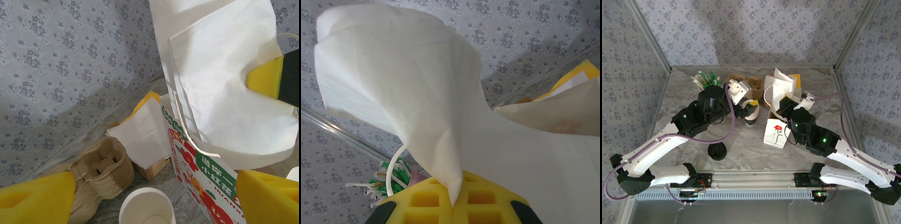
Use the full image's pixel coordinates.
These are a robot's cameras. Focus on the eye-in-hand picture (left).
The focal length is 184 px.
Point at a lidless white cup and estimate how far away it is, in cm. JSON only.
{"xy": [147, 207], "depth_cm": 35.3}
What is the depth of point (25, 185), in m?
0.07
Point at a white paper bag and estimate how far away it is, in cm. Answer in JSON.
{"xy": [210, 182], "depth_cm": 27.3}
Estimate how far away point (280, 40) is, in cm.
57.4
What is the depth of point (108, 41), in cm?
64.5
